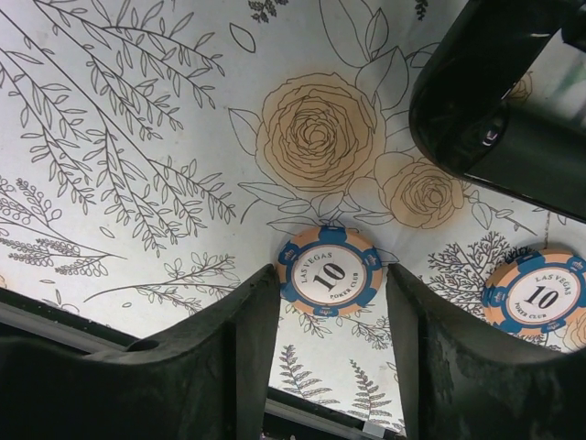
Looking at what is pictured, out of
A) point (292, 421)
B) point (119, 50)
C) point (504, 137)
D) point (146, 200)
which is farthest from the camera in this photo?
point (292, 421)

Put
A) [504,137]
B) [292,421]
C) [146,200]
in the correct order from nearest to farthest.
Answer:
[504,137] < [146,200] < [292,421]

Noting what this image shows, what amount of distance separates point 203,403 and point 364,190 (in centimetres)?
8.6

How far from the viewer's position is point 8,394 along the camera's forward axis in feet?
0.113

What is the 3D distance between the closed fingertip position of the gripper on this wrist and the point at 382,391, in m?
0.074

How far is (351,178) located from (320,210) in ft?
0.052

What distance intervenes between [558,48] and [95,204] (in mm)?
156

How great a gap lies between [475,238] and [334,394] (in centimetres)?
9.9

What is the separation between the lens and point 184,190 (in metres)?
0.138

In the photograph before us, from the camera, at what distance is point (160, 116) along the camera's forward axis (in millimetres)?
127

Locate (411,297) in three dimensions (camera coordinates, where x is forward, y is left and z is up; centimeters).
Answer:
(10.3, -3.2, -2.1)

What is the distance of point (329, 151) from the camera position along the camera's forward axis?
0.418ft

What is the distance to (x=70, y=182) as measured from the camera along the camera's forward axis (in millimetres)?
141

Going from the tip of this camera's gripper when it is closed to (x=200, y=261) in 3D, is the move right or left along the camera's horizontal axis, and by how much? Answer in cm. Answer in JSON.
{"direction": "left", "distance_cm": 4.9}

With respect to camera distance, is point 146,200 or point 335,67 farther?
point 146,200

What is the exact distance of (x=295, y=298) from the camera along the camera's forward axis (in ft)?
0.491

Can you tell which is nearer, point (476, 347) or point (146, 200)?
point (476, 347)

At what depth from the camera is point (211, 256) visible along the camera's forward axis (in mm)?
151

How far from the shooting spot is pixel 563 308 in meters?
0.143

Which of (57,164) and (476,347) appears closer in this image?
(476,347)

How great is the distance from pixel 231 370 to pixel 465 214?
0.095 m

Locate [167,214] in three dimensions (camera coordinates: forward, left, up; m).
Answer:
(0.143, 0.043, 0.002)

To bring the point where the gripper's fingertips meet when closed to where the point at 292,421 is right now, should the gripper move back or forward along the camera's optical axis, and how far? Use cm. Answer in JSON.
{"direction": "forward", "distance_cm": 4.9}

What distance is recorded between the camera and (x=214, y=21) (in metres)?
0.113

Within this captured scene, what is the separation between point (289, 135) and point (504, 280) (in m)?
0.095

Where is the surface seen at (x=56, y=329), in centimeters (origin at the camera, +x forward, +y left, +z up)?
(17.8, 10.0, -4.7)

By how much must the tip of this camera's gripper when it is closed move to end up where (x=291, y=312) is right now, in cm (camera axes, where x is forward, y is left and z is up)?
(1.3, 1.6, -1.7)
